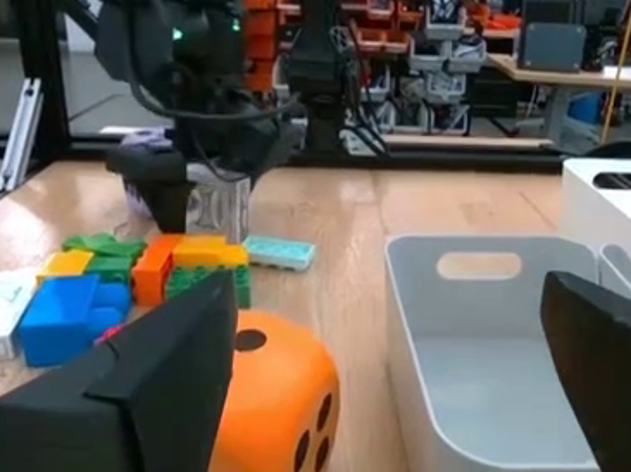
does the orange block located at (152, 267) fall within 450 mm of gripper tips yes
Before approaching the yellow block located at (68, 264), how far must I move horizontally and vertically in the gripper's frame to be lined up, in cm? left 21.4; down 13.4
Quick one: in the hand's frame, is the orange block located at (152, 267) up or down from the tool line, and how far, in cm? down 13.6
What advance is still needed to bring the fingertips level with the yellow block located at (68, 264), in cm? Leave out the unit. 27.3
